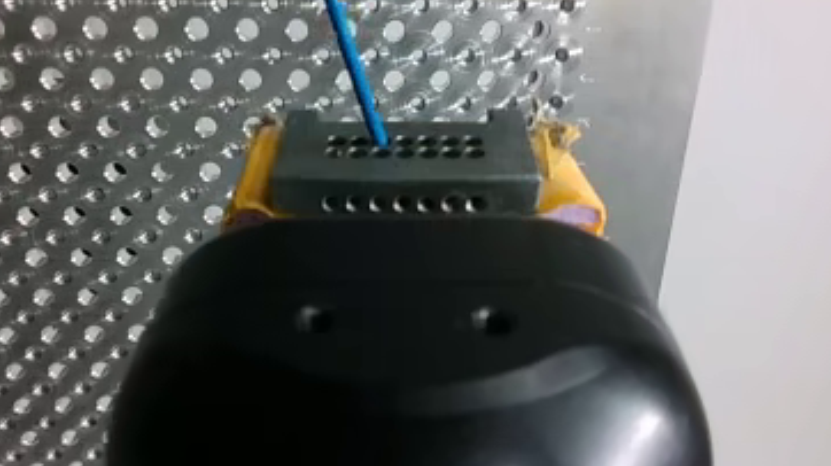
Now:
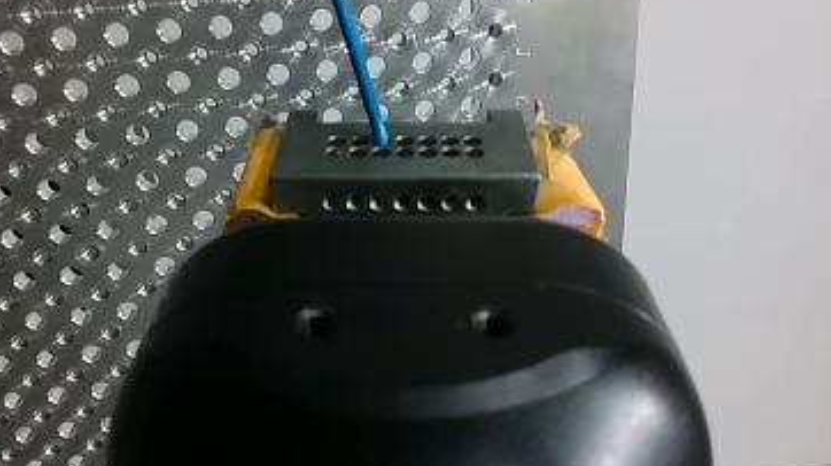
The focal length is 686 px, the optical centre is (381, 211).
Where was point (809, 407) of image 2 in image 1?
[827, 448]
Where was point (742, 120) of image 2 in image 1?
[792, 162]
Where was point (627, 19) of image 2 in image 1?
[690, 54]
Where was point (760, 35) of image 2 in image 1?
[819, 80]
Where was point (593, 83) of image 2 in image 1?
[650, 114]
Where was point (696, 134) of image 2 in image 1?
[746, 171]
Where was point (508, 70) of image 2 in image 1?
[570, 93]
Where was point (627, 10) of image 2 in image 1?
[691, 45]
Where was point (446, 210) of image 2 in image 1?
moved
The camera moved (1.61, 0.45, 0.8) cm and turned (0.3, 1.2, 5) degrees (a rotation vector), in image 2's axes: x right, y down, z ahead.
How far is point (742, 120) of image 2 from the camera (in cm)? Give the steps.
Match in image 1: (792, 162)
Lens distortion: small
With the camera's turn undone = (792, 162) rotated by (-0.3, -1.2, -5) degrees = (767, 132)
Shift in x = 767 − 742 = 25 px
Pixels from centre = 767 − 381 = 386 px
Depth = (focal length × move right − pixels from centre × move ahead) / shift = (686 × 1.61 − 386 × 0.8) / 25 = (1104.46 − 308.8) / 25 = 795.66 / 25 = 31.8 cm
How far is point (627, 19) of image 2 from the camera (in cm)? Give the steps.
Match in image 1: (690, 54)
Lens distortion: small
With the camera's turn undone = (690, 54) rotated by (-0.3, -1.2, -5) degrees = (658, 34)
Shift in x = 658 − 627 = 31 px
Pixels from centre = 658 − 381 = 277 px
Depth = (focal length × move right − pixels from centre × move ahead) / shift = (686 × 1.61 − 277 × 0.8) / 31 = (1104.46 − 221.6) / 31 = 882.86 / 31 = 28.5 cm
